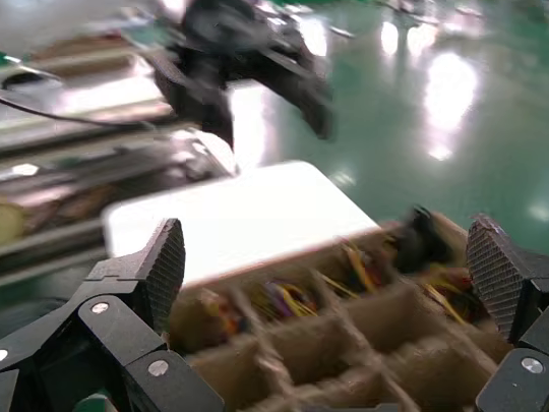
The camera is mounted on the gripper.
the cardboard crate at <340, 345> distance from the spot at <38, 213> (millimeters) = 1576
the spot at <140, 84> range from camera (millimeters) = 1623
further back: the spot at <287, 228> or the cardboard crate at <340, 345> = spot at <287, 228>
more remote of the spot at <313, 359> and the spot at <84, 99> = spot at <84, 99>
